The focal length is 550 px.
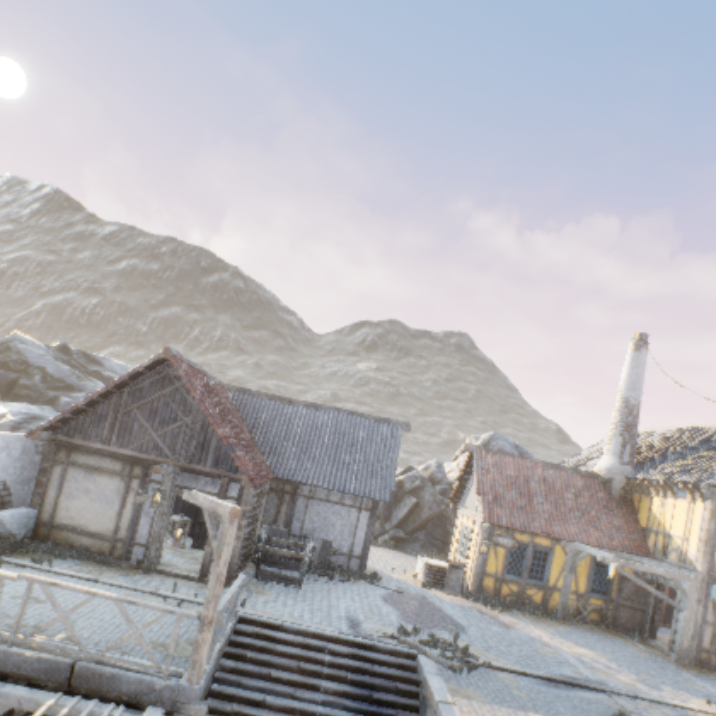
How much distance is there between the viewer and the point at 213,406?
1558cm

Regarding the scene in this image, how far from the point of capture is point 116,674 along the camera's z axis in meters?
8.24

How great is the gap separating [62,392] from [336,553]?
20.1 m

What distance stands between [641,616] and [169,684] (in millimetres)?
18107

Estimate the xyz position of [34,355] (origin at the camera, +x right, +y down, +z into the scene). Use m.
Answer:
(-18.73, 0.02, 31.15)

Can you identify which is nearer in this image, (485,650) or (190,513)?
(485,650)

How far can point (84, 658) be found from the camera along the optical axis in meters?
8.39

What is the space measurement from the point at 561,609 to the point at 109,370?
28731 mm

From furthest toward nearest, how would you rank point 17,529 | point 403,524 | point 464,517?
point 403,524
point 464,517
point 17,529

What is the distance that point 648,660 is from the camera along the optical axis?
16576mm

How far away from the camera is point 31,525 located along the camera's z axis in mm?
14120

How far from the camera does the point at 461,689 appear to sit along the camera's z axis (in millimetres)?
10861

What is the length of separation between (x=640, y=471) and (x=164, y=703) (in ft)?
66.1

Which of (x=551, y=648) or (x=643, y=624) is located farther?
(x=643, y=624)

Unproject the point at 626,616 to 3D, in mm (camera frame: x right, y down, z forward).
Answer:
(9995, 9724, 19737)

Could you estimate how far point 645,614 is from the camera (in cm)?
1948

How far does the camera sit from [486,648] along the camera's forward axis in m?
14.0

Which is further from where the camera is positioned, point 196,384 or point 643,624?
point 643,624

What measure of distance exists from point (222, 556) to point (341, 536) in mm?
11727

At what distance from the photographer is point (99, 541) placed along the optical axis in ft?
46.9

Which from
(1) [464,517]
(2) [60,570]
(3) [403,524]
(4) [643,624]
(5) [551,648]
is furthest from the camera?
(3) [403,524]

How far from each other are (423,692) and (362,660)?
1565 millimetres

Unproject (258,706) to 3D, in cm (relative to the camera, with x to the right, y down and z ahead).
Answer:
(-208, 729, 1057)
